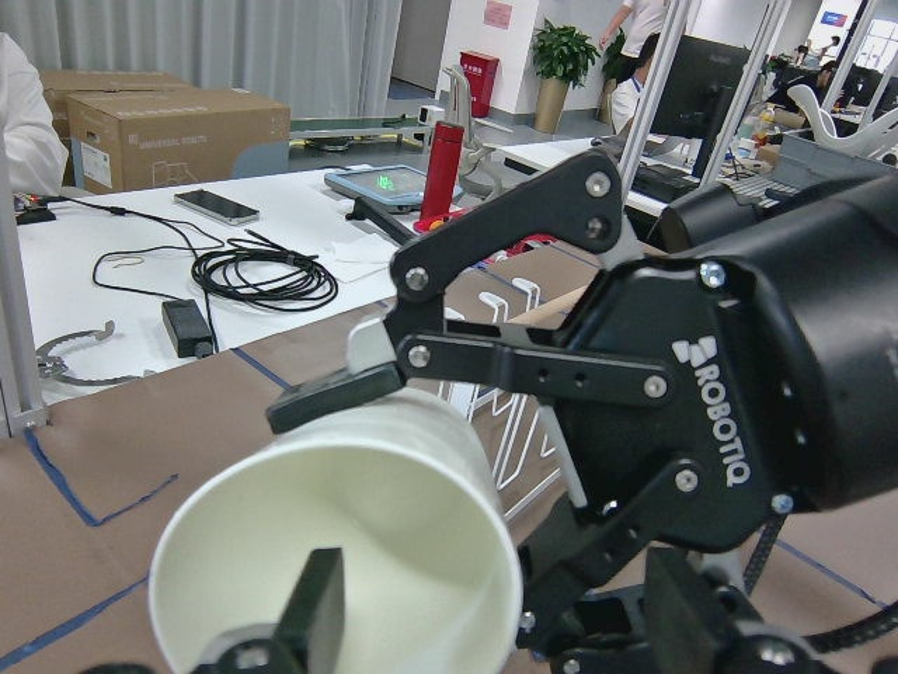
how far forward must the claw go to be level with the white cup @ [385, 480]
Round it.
3 centimetres ahead.
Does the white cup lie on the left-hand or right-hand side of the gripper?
Left, as far as I can tell.
